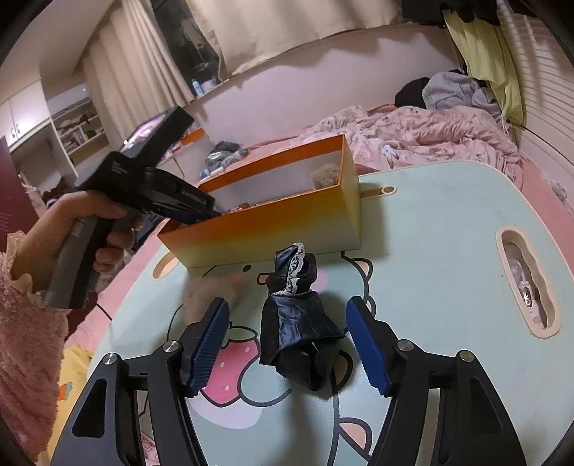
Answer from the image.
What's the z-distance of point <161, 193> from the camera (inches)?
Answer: 6.5 inches.
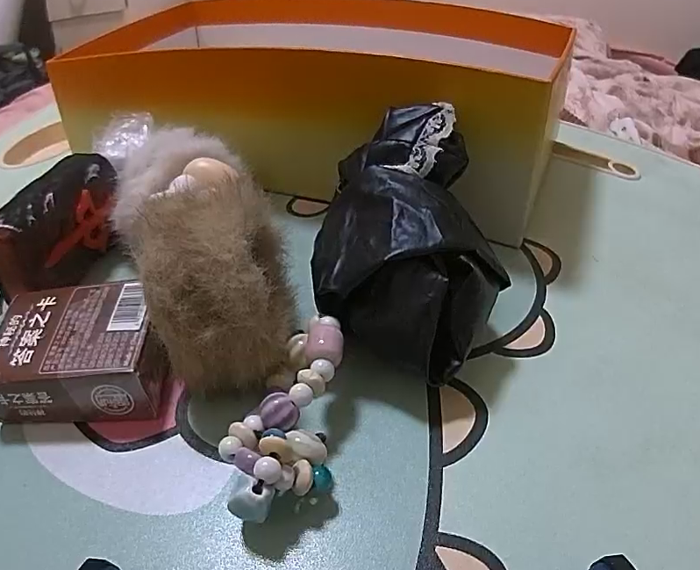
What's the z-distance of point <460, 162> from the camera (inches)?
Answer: 6.4 inches.
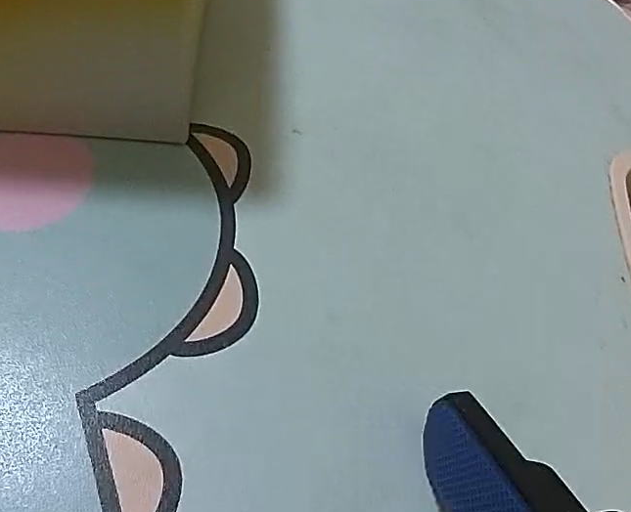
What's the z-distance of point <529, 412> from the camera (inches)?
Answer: 5.1 inches.
